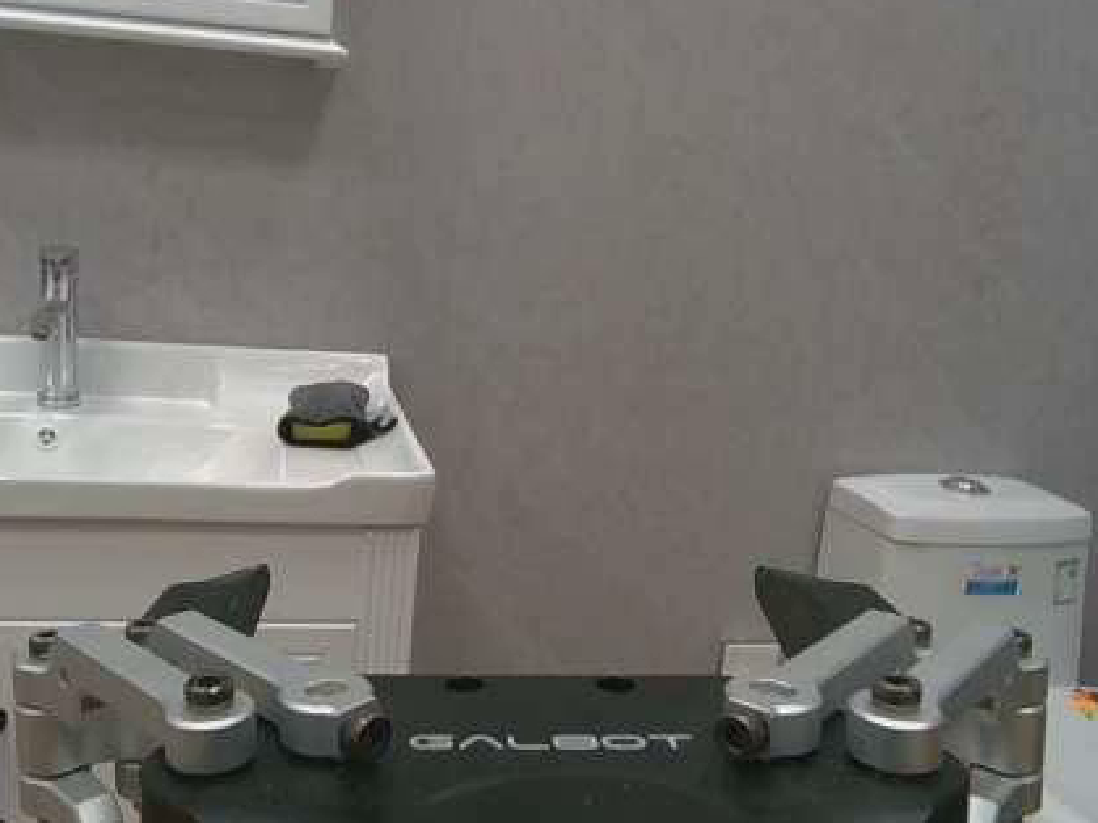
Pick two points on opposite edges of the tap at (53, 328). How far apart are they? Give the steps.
True span ≈ 19.3 cm
Edges: (52, 244), (55, 407)
Apparent span = √((55 − 52)² + (407 − 244)²) = 163 px
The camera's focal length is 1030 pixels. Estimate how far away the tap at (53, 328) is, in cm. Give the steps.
Depth = focal length × true span / apparent span = 1030 × 19.3 / 163 = 122.0 cm
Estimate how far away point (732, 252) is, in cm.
141.9
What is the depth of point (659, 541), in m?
1.474
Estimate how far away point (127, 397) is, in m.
1.262
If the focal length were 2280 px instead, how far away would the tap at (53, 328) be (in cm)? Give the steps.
Depth = focal length × true span / apparent span = 2280 × 19.3 / 163 = 270.0 cm
